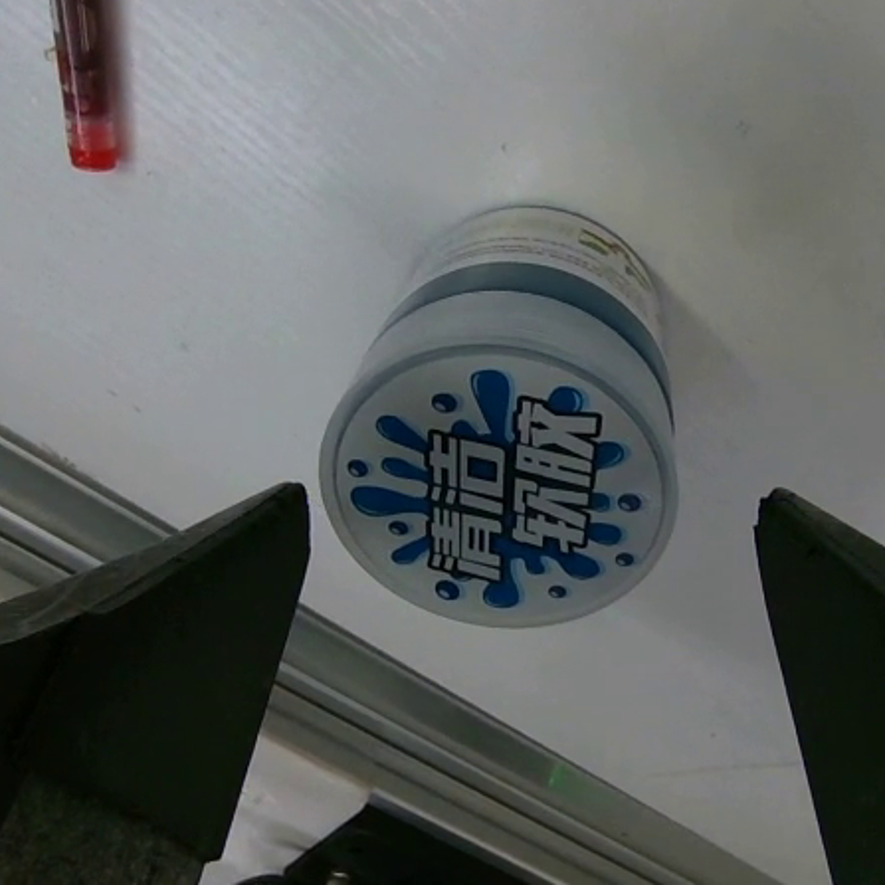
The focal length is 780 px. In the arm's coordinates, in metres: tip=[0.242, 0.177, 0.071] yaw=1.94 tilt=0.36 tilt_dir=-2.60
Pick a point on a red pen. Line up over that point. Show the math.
Red pen: at (84, 44)
Spot straight below the gripper: (529, 504)
Gap right in the picture ≈ -0.098 m
Gap up in the picture ≈ 0.076 m
Picture right, in the arm's axes = (cos(yaw), sin(yaw)) = (cos(1.94), sin(1.94)) = (-0.361, 0.933)
Picture up, in the arm's axes = (-sin(yaw), cos(yaw)) = (-0.933, -0.361)
Move = gap right × picture right + gap up × picture up = -0.098 × (-0.361, 0.933) + 0.076 × (-0.933, -0.361) = (-0.036, -0.119) m
Target = tip + move = (0.242, 0.177) + (-0.036, -0.119) = (0.206, 0.058) m
Distance to move = √((-0.036)² + (-0.119)²) = 0.124 m
Lined up to begin with (within 0.02 m)? 0.124 ≥ 0.02, so no
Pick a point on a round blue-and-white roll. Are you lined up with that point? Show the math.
Round blue-and-white roll: at (497, 470)
Spot straight below the gripper: (529, 504)
Gap right in the picture ≈ -0.004 m
Gap up in the picture ≈ 0.014 m
Picture right, in the arm's axes = (cos(yaw), sin(yaw)) = (cos(1.94), sin(1.94)) = (-0.361, 0.933)
Picture up, in the arm's axes = (-sin(yaw), cos(yaw)) = (-0.933, -0.361)
Move = gap right × picture right + gap up × picture up = -0.004 × (-0.361, 0.933) + 0.014 × (-0.933, -0.361) = (-0.012, -0.009) m
Target = tip + move = (0.242, 0.177) + (-0.012, -0.009) = (0.230, 0.168) m
Distance to move = √((-0.012)² + (-0.009)²) = 0.015 m
Lined up (within 0.02 m)? 0.015 < 0.02, so yes
